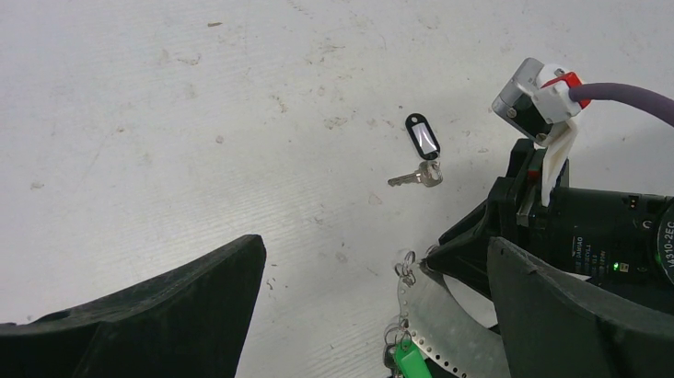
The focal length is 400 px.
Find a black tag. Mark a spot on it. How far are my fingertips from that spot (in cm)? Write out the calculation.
Where the fingertips would meet: pixel (374, 243), depth: about 14.9 cm
Black tag: pixel (421, 133), depth: about 38.0 cm
Ahead = object depth - fingertip depth = 38.0 - 14.9 = 23.1 cm
Right of the fingertips: about 3.7 cm
Down from the fingertips: about -7.8 cm
Straight-line distance = sqrt(ahead^2 + right^2 + down^2) = sqrt(23.1^2 + 3.7^2 + (-7.8)^2) = 24.7 cm
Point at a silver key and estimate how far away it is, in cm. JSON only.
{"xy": [426, 177], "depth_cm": 37.5}
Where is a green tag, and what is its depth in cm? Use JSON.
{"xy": [411, 362], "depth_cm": 33.3}
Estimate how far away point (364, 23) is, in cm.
39.2
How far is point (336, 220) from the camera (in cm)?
34.9
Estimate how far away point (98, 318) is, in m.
0.070
